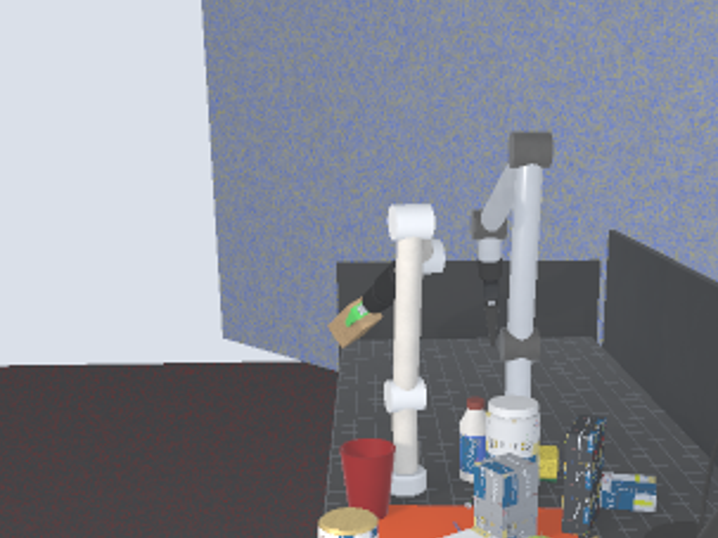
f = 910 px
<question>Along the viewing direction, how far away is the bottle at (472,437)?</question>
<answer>around 1.47 m</answer>
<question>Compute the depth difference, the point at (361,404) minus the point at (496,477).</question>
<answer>around 0.68 m</answer>
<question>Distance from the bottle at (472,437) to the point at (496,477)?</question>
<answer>around 0.25 m</answer>
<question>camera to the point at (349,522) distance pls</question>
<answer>around 1.10 m</answer>
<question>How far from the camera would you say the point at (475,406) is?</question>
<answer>around 1.47 m</answer>
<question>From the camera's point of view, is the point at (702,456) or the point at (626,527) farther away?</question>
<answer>the point at (702,456)</answer>
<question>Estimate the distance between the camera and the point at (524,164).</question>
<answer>around 1.48 m</answer>
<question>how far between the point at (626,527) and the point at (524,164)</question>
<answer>around 0.59 m</answer>
